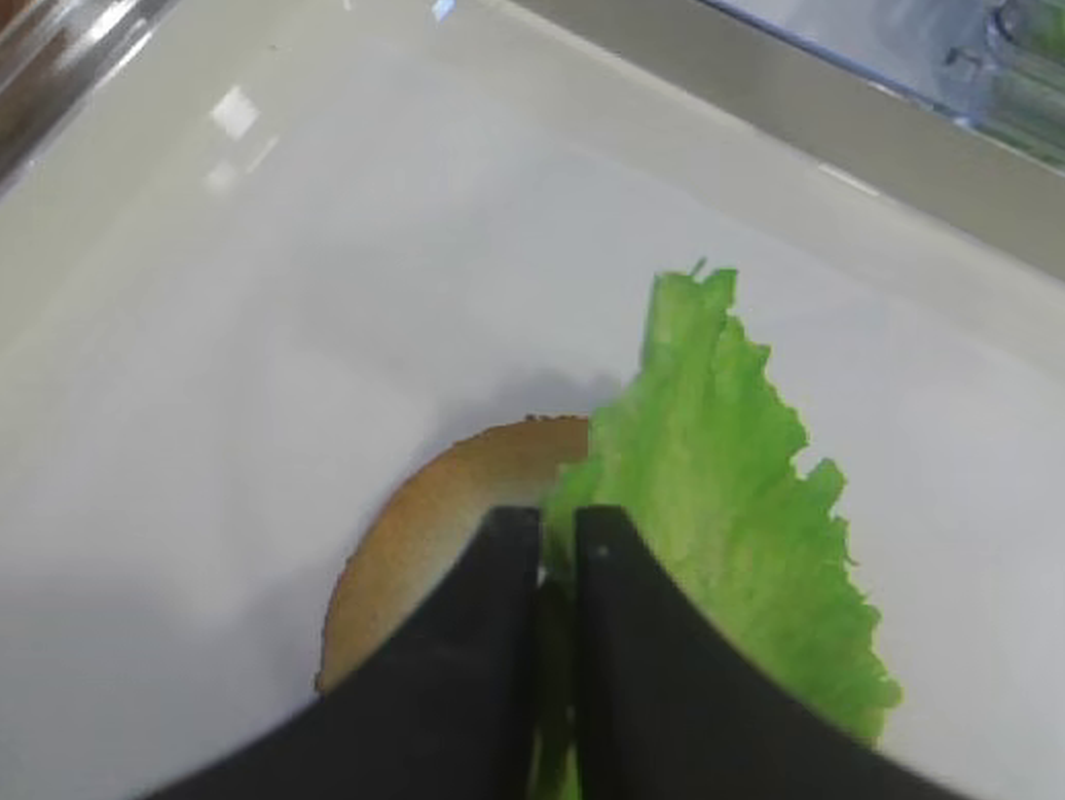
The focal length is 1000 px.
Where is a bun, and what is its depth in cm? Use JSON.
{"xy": [436, 527], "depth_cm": 20.5}
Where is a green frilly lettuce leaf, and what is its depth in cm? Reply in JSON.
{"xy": [730, 511], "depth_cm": 14.6}
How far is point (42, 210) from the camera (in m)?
0.24
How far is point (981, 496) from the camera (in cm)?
21.4
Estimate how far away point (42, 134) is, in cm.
23.9
